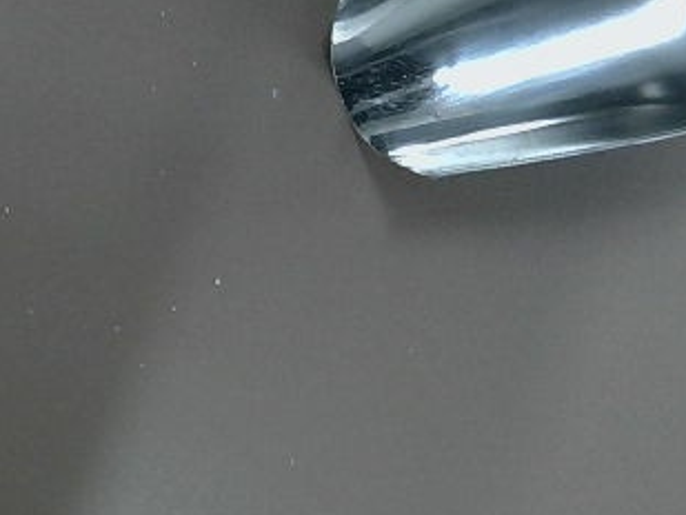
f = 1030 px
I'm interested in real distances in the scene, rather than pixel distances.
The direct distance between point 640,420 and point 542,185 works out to 8 centimeters.
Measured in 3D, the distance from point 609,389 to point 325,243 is 10 centimeters.
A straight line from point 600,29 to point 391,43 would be 6 centimeters long.
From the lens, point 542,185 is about 34 centimeters away.
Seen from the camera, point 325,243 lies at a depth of 33 centimeters.
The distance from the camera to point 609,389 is 34 centimeters.
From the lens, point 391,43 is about 32 centimeters away.
